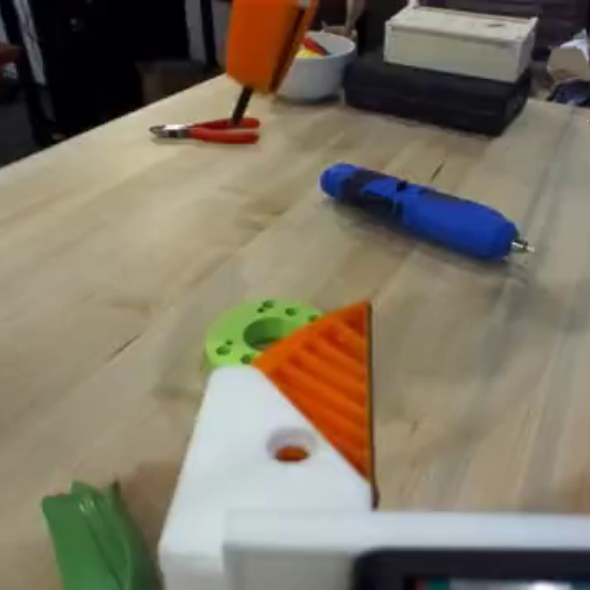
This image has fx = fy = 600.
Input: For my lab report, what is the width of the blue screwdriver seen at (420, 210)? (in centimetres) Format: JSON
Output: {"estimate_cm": 4.5}
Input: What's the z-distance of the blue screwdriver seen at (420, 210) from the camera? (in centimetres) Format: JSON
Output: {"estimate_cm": 54.1}
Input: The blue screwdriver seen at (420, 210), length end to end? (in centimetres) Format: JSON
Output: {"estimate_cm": 21.5}
